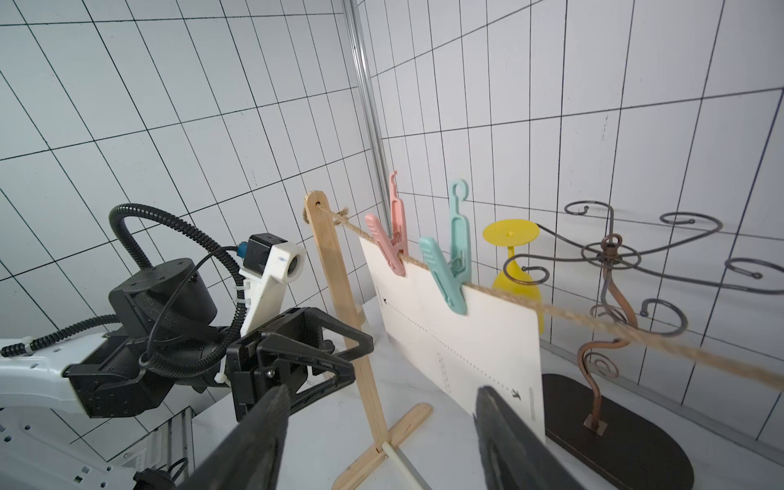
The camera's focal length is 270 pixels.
Can you tell me the distance from the gripper's fingers to the teal clothespin, in m? Use a full sentence. Answer: The distance from the fingertips to the teal clothespin is 0.087 m.
